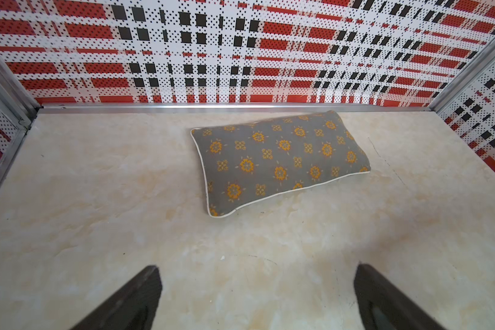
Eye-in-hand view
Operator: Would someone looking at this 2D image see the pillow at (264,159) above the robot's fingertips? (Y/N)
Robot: Y.
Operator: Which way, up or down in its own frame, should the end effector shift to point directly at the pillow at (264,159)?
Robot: Move the gripper down.
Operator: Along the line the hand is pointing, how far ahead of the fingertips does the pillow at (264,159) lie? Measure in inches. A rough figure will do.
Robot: I'd say 11 in.
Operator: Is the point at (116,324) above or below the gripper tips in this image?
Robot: In the image, the point at (116,324) is below the gripper tips.
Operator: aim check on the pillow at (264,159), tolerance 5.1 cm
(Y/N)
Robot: N
